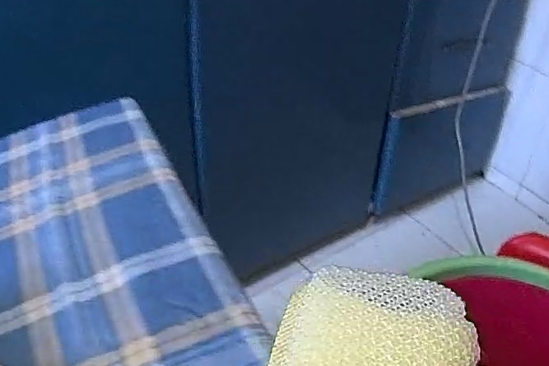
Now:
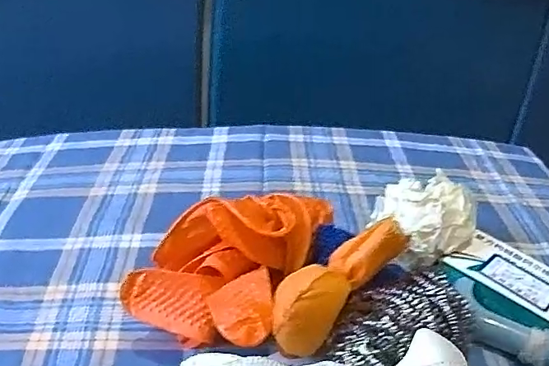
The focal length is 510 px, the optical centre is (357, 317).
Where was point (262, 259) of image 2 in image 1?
out of view
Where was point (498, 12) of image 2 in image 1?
out of view
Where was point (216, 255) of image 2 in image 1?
out of view
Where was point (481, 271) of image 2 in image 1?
out of view
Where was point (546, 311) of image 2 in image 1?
out of view
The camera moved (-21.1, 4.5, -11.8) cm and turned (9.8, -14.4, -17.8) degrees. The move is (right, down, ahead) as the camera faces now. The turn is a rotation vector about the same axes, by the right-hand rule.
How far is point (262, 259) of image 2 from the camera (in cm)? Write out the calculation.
In image 1: out of view, so can't triangulate
Depth by eye ≈ 20.7 cm
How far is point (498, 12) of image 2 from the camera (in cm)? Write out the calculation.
In image 1: out of view, so can't triangulate
Depth by eye ≈ 58.1 cm
